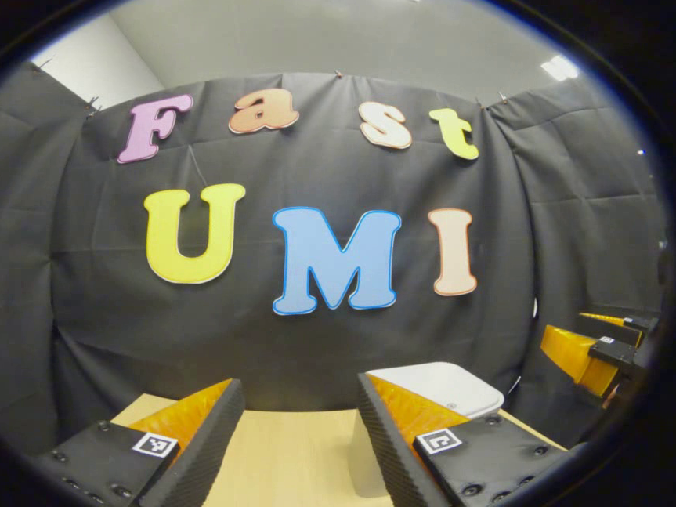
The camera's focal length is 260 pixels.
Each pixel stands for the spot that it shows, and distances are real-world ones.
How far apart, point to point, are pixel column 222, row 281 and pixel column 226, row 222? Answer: 8 inches
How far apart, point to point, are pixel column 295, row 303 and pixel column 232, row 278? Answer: 8 inches
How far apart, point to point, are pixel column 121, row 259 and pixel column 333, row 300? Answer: 27 inches
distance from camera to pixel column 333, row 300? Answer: 26 inches
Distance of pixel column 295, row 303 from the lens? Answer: 26 inches
